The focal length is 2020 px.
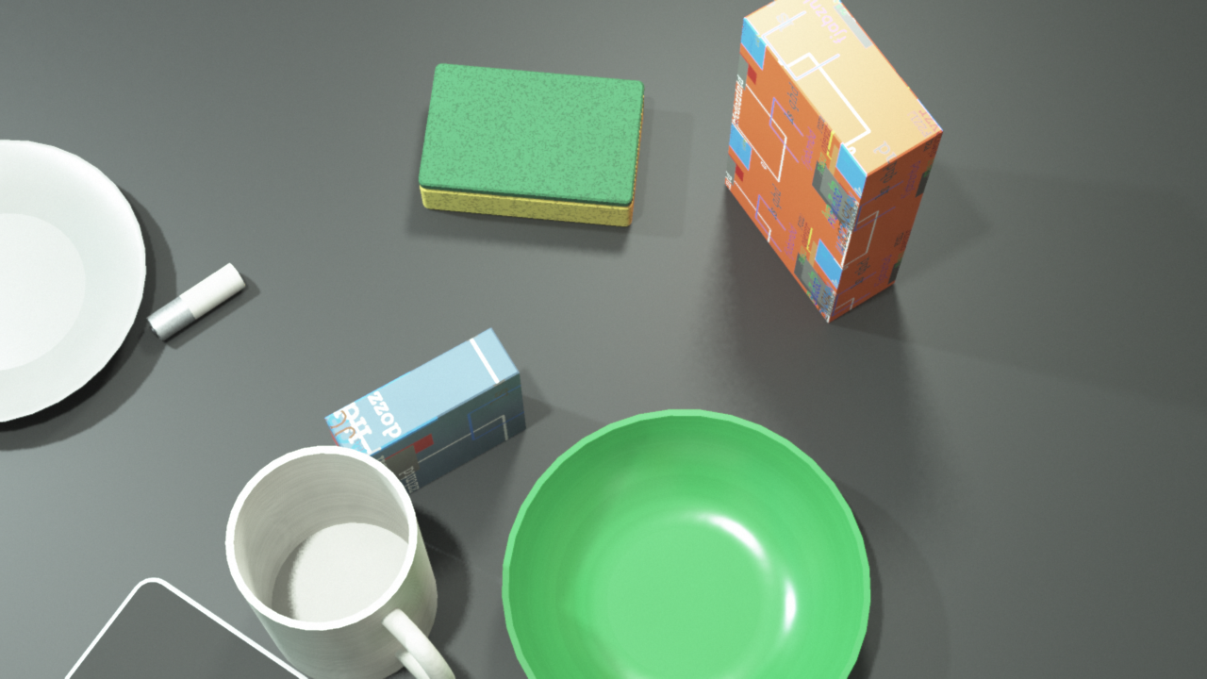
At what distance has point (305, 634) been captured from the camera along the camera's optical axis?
2.814 feet

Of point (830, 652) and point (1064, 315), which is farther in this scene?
point (1064, 315)

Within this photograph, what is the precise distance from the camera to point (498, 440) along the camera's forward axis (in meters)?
0.989

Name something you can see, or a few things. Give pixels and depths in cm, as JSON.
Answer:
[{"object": "battery", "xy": [195, 302], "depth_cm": 100.9}]

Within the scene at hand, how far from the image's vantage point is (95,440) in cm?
99.6

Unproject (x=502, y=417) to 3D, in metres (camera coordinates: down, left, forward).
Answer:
(0.037, 0.048, 0.963)

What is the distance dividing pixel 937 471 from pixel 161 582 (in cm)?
37.9

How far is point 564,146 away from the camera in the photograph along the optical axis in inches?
40.25

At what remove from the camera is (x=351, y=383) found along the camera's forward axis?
100.7 cm

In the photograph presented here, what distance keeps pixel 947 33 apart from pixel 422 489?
0.373m

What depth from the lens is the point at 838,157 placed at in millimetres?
881

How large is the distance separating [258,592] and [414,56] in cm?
31.4

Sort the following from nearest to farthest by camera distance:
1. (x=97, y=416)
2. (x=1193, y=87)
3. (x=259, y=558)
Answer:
1. (x=259, y=558)
2. (x=97, y=416)
3. (x=1193, y=87)

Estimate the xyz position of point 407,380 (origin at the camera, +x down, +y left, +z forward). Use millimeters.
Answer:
(19, 90, 923)

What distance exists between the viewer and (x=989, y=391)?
1.003 meters

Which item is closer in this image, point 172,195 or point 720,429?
point 720,429

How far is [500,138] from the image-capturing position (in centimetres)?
102.4

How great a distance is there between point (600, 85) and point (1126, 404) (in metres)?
0.310
